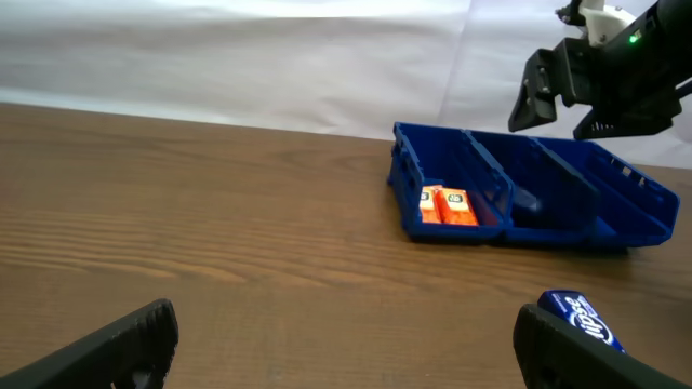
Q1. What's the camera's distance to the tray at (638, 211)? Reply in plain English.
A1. About 41.7 cm.

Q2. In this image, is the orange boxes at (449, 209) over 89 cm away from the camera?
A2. nope

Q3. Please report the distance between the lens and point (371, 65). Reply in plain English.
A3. I'd say 55.2 cm.

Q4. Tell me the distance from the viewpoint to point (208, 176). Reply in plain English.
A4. Estimated at 45.8 cm.

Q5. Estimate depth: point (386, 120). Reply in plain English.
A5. Approximately 60.0 cm.

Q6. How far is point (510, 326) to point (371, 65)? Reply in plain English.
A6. About 41.6 cm, straight-line.

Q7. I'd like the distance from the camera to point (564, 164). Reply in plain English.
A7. Looks like 42.0 cm.

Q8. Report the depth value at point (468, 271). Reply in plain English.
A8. Close to 36.2 cm.

